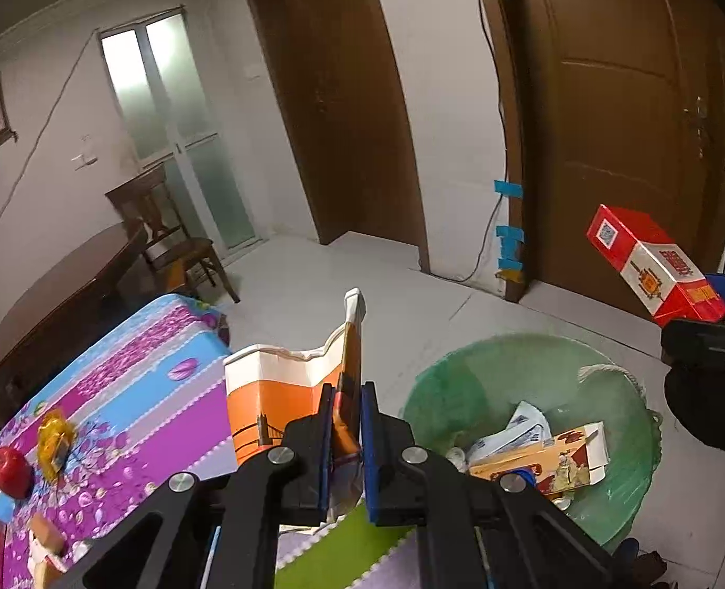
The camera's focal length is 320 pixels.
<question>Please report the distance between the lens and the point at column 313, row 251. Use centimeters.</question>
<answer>It's roughly 211.0 cm from the lens.</answer>
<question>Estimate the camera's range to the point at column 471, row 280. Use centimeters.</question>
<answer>146.3 cm from the camera.</answer>
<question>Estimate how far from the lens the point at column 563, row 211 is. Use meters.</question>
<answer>Estimated at 1.130 m.</answer>
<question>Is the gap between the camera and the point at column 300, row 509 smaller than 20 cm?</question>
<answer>yep</answer>
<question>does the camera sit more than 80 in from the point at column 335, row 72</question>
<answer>nope</answer>
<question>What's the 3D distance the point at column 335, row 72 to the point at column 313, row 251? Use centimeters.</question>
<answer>About 115.5 cm apart.</answer>
